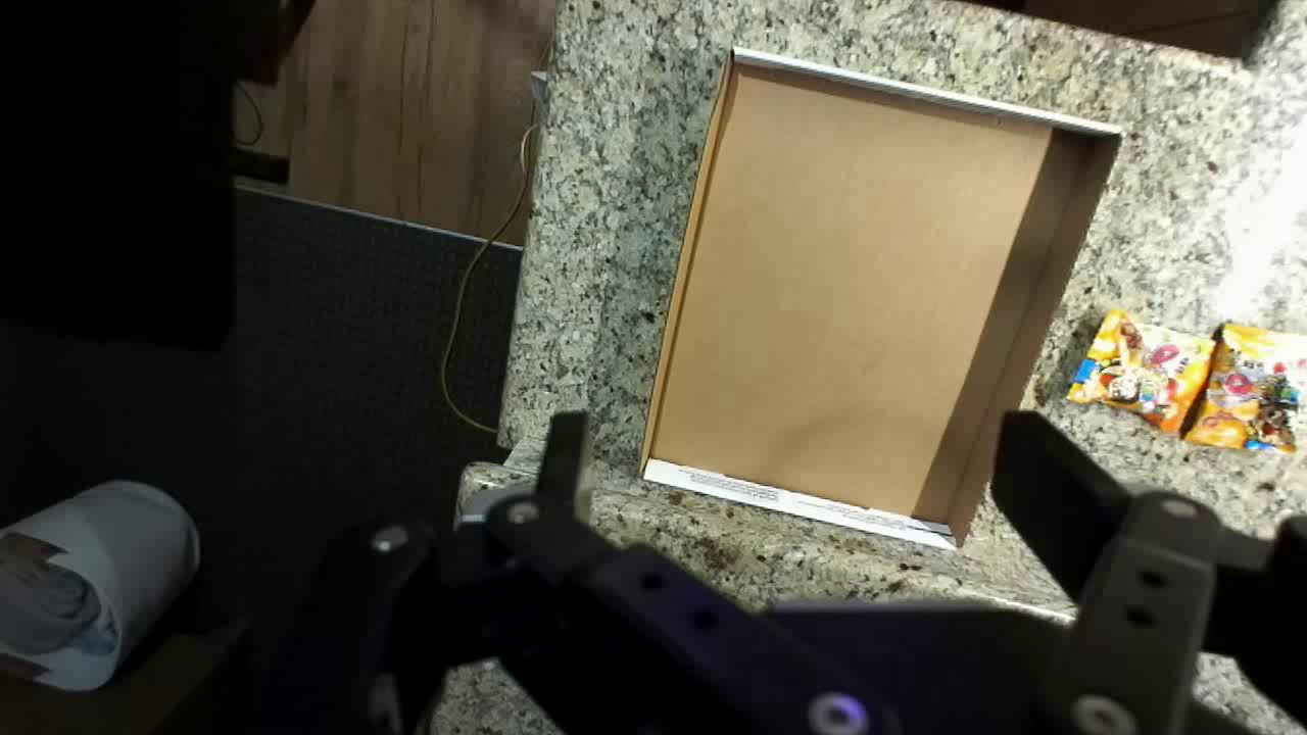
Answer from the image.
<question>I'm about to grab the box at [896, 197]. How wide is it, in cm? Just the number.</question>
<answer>33</answer>
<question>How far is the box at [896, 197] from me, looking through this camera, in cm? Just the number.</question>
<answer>66</answer>
